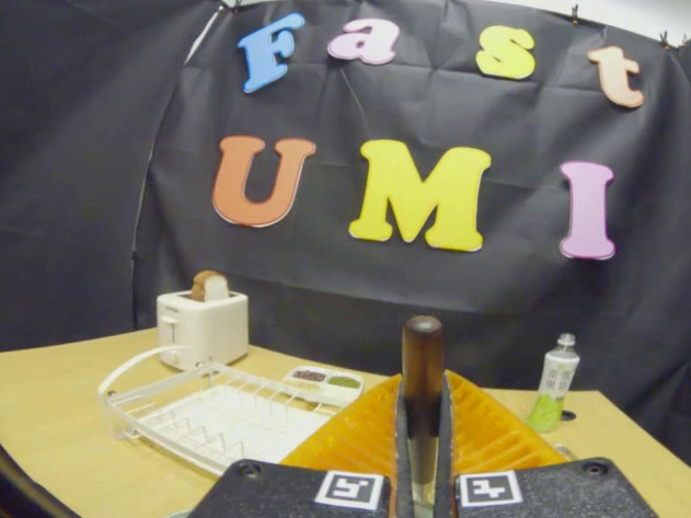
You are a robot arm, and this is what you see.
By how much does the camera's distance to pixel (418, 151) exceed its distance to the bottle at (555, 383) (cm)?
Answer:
Around 38.9 cm, I think.
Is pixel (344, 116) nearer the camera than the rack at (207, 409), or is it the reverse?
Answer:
the rack at (207, 409)
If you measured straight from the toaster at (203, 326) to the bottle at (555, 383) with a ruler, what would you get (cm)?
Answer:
I get 63.2 cm.
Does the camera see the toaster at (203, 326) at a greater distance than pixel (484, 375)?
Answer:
No
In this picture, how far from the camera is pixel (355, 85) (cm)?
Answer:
The camera is 90.6 cm from pixel (355, 85).
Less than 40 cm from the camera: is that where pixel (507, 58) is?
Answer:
No
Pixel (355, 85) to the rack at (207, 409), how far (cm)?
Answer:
96.8 cm
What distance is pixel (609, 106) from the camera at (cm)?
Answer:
Estimated at 71.6 cm.
